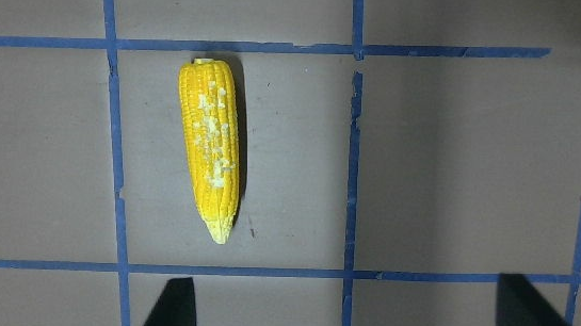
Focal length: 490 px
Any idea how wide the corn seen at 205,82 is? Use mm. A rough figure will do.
47 mm or so.

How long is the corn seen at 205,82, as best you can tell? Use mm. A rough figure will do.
Estimated 181 mm.

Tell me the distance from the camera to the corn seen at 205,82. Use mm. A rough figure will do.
Its depth is about 438 mm.

